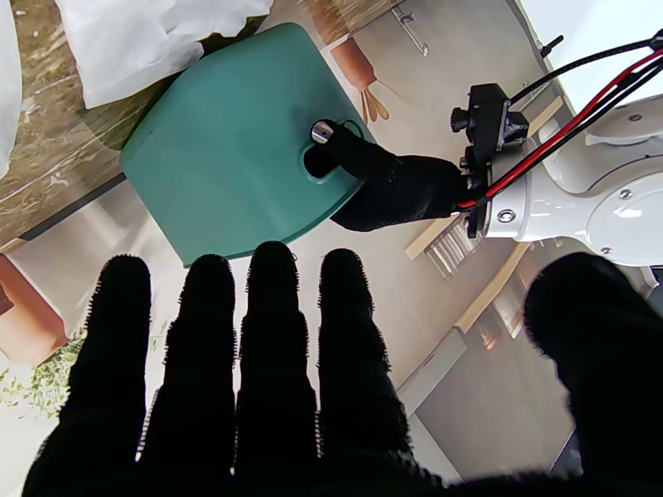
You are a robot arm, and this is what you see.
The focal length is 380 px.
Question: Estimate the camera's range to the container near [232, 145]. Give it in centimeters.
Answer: The container near [232, 145] sits about 28.0 cm away.

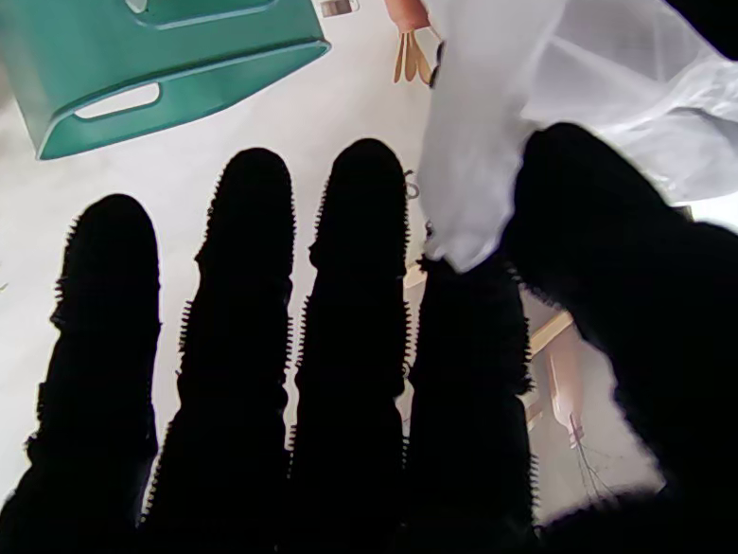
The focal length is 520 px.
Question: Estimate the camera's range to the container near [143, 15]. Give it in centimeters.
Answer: The container near [143, 15] sits about 22.2 cm away.

